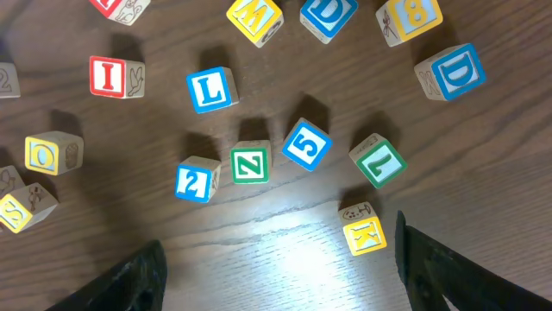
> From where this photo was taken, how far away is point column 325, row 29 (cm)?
Roughly 20 cm.
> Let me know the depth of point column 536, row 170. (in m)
Roughly 0.24 m.
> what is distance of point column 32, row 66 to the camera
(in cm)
The depth is 25 cm.
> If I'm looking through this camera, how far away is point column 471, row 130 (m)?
The camera is 0.24 m from point column 471, row 130.
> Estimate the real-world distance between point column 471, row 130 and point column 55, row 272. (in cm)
Estimated: 44 cm.
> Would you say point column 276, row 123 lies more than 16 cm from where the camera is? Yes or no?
Yes
